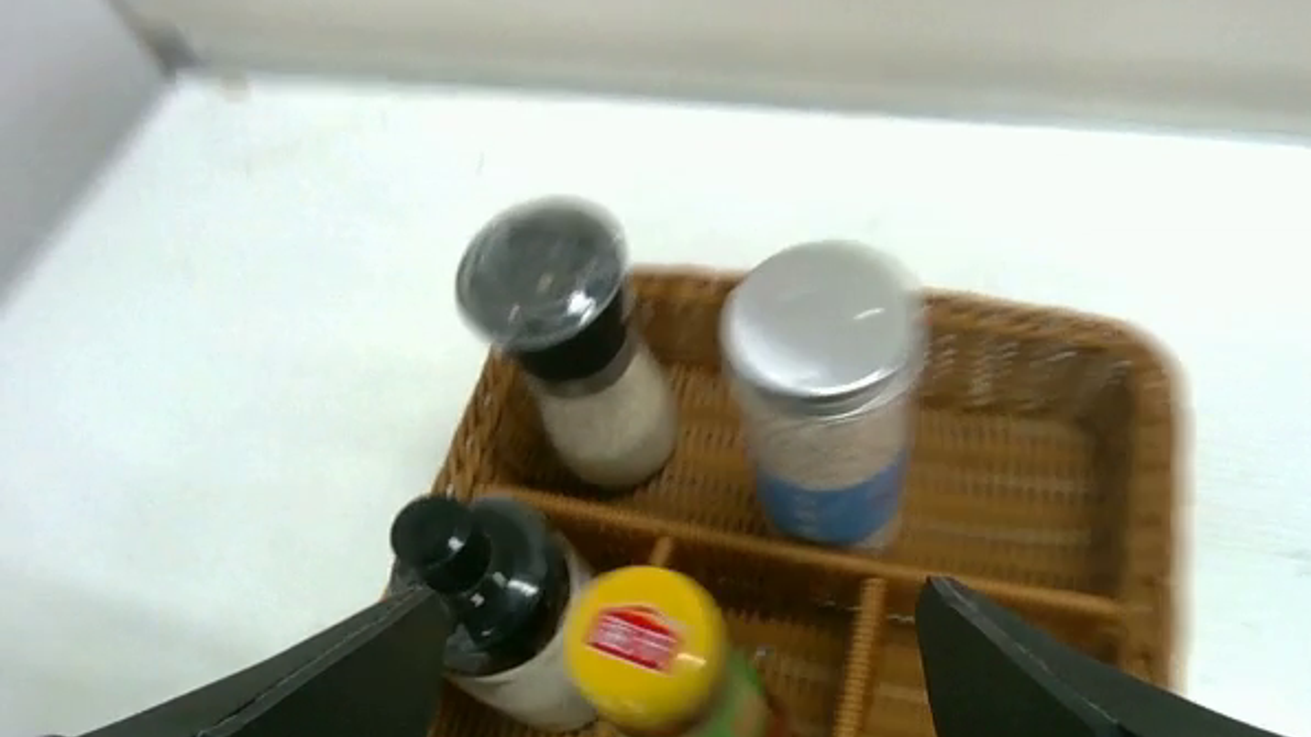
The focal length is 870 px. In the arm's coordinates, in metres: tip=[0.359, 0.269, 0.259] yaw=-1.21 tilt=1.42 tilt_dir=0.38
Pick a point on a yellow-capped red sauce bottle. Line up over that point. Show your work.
Yellow-capped red sauce bottle: at (660, 661)
Where the gripper would land: (746, 731)
Gap right in the picture ≈ -0.013 m
Gap up in the picture ≈ 0.005 m
Picture right, in the arm's axes = (cos(yaw), sin(yaw)) = (cos(-1.21), sin(-1.21)) = (0.353, -0.936)
Picture up, in the arm's axes = (-sin(yaw), cos(yaw)) = (0.936, 0.353)
Move = gap right * picture right + gap up * picture up = -0.013 * (0.353, -0.936) + 0.005 * (0.936, 0.353) = (0.000, 0.014) m
New position = tip + move = (0.359, 0.269) + (0.000, 0.014) = (0.359, 0.283) m
Length of the move = sqrt(0.000^2 + 0.014^2) = 0.014 m
Lined up already (within 0.02 m)? 0.014 < 0.02, so yes
